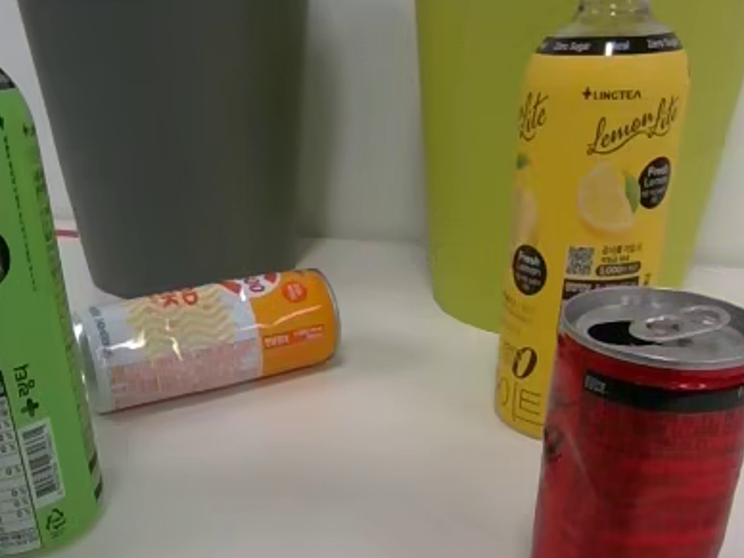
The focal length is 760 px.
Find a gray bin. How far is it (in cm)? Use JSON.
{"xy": [171, 87], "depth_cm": 45.0}
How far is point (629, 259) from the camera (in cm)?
29.9
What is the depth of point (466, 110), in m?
0.407
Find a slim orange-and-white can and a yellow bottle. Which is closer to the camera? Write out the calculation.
Slim orange-and-white can: pixel (183, 342), depth ≈ 36.6 cm
Yellow bottle: pixel (599, 119), depth ≈ 27.5 cm
Comparison: 27.5 < 36.6
Closer to the camera: yellow bottle
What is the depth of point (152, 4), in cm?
42.2
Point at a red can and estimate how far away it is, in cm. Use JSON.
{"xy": [647, 426], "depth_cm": 18.7}
